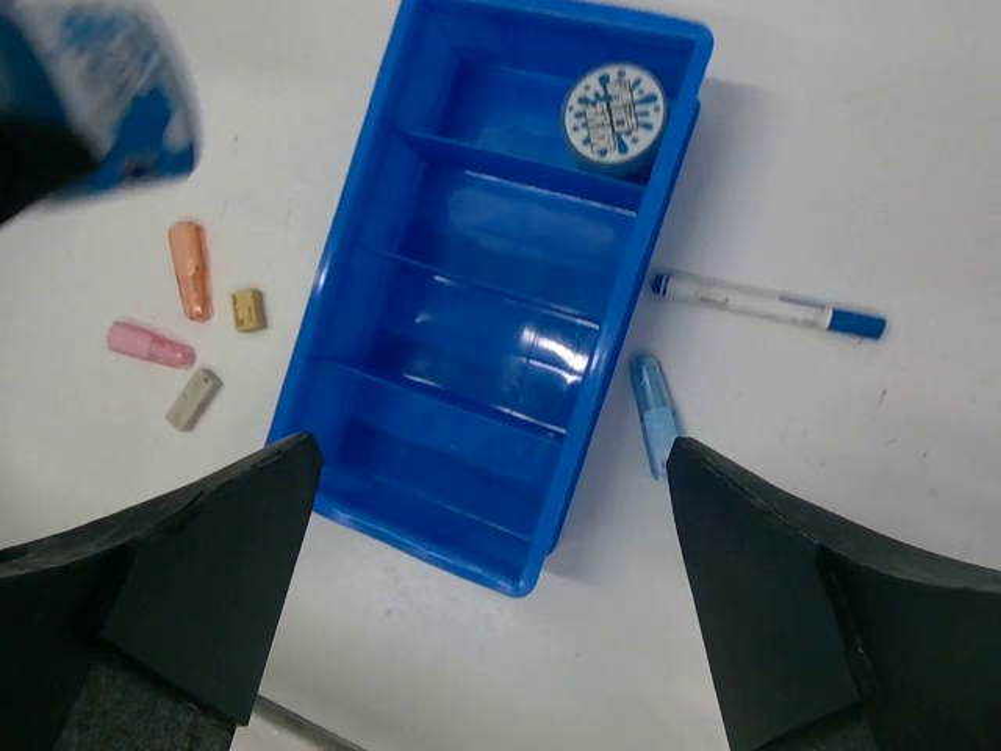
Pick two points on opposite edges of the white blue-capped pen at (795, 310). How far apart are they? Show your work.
Physical span ≈ 14.6 cm
Endpoints: (653, 281), (884, 329)
Apparent span = sqrt((884 - 653)^2 + (329 - 281)^2) = 236 px
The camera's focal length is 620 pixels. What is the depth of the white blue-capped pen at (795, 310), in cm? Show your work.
Depth = focal length * physical span / apparent span = 620 * 14.6 / 236 = 38.4 cm
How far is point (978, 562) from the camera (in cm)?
37.1
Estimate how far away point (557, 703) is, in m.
0.433
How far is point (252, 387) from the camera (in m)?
0.506
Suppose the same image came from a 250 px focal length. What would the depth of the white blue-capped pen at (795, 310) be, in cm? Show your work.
Depth = focal length * physical span / apparent span = 250 * 14.6 / 236 = 15.5 cm
